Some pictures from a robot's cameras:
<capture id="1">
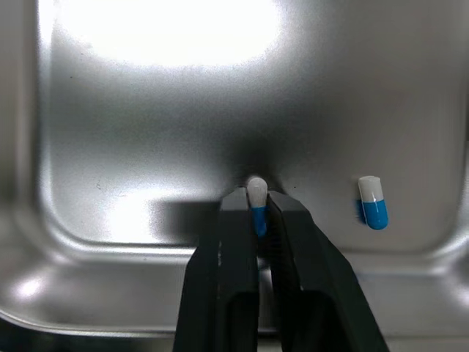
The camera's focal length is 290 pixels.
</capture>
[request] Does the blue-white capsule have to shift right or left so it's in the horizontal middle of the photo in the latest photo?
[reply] left
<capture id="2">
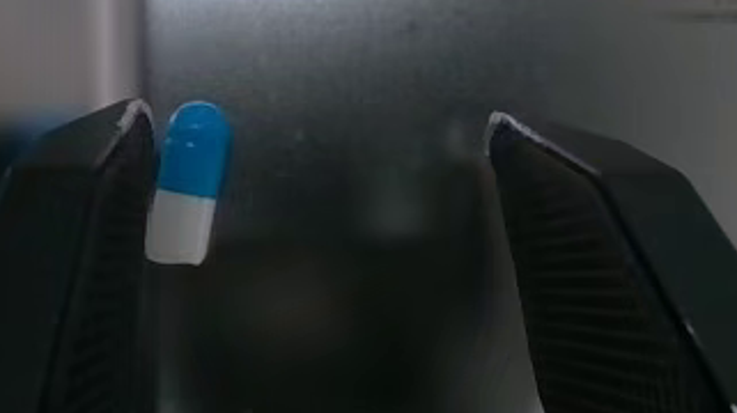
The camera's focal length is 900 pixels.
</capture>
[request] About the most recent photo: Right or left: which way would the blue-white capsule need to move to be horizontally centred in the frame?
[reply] right
